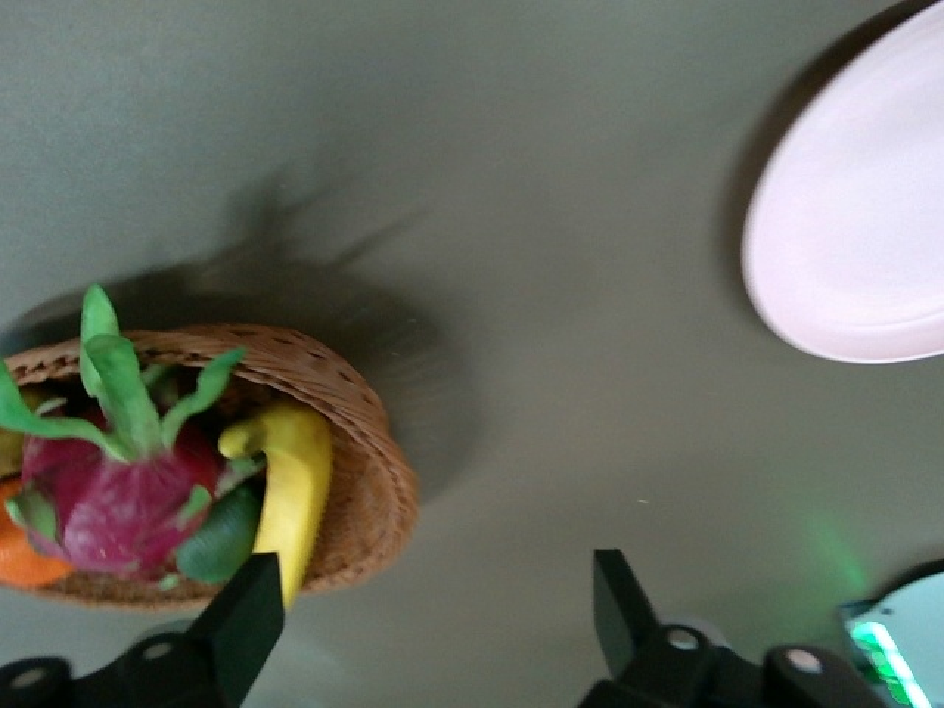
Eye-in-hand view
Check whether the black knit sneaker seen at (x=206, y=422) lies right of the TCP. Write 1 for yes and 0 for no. Black knit sneaker not visible
